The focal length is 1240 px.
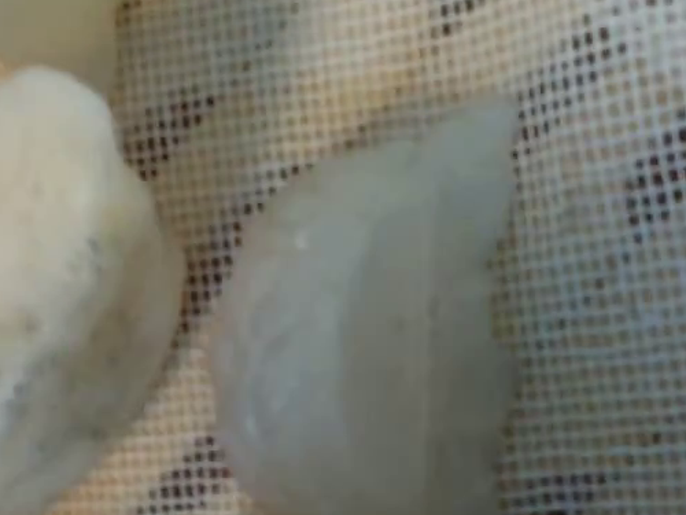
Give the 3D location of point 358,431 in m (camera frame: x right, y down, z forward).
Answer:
(0.001, 0.015, 0.109)

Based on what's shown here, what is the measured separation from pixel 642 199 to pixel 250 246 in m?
0.036

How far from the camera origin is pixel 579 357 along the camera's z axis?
0.382ft

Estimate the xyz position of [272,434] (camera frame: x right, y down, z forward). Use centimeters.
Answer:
(-0.6, 1.6, 10.9)

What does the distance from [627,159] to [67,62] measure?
2.13 inches

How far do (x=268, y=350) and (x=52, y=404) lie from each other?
0.071 feet

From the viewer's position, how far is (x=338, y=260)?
0.109 m

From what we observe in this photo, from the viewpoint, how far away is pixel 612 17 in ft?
0.370

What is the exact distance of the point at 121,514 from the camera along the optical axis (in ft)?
0.418

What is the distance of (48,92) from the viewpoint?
114 mm

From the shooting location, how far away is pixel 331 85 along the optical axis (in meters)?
0.121

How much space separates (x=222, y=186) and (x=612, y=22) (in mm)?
40

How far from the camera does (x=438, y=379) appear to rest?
0.113m

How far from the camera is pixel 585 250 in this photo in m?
0.116

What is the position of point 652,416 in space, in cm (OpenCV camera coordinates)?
(2.9, 1.5, 11.5)

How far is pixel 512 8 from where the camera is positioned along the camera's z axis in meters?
0.115

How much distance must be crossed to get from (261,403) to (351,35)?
0.120ft
